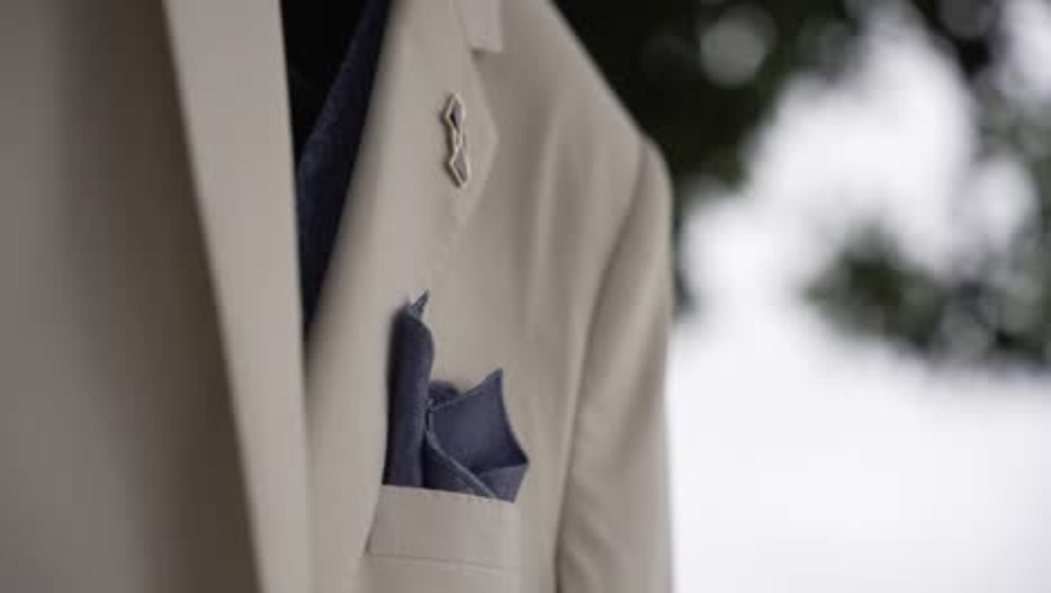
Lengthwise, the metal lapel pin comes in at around 0.05 meters.
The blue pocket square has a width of 0.08 meters.
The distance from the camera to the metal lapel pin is 1.29 meters.
